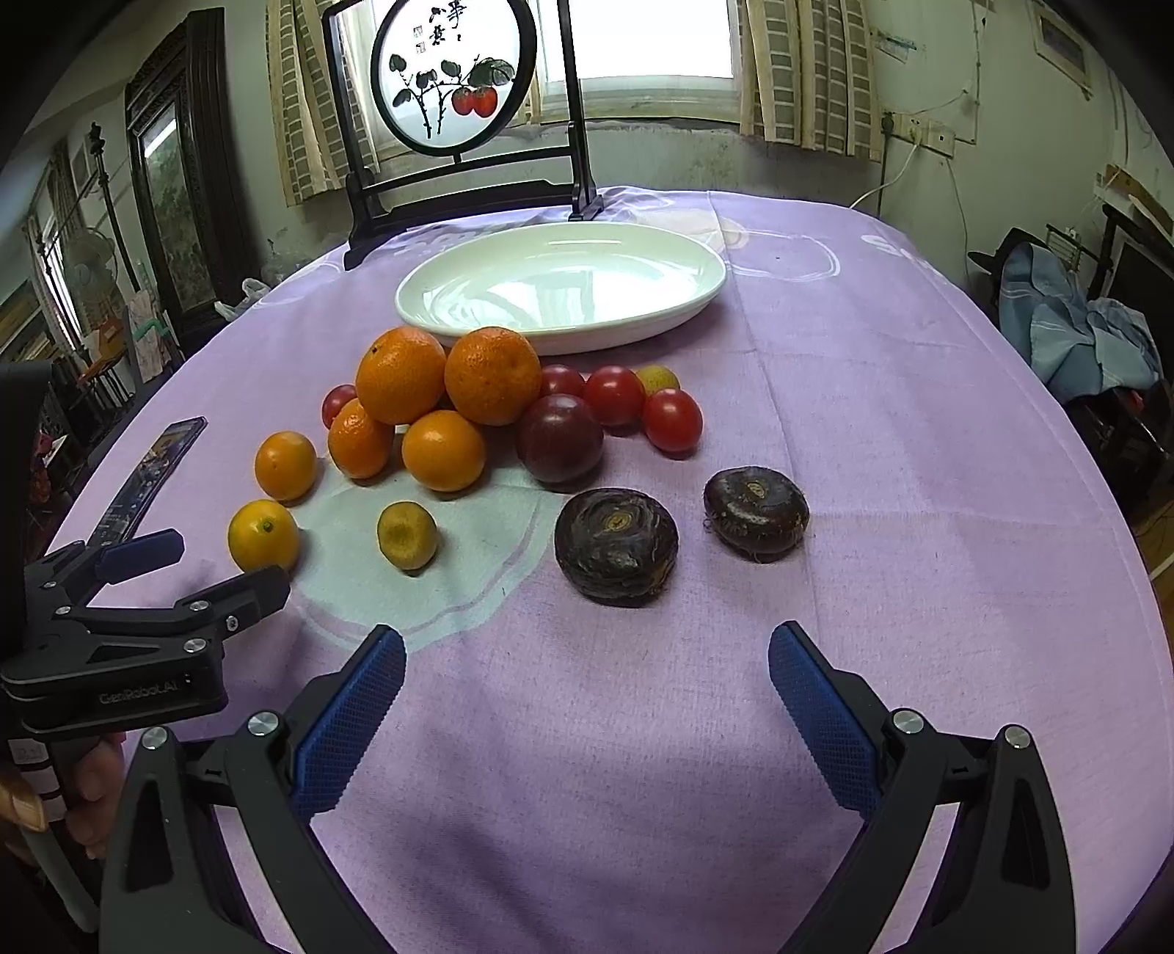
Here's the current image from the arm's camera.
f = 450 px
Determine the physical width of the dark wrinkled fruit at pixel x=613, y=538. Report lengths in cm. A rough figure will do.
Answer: 4 cm
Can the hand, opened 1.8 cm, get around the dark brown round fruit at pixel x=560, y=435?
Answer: no
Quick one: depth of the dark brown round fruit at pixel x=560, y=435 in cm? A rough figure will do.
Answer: 18 cm
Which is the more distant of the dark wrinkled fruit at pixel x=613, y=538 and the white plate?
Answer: the white plate
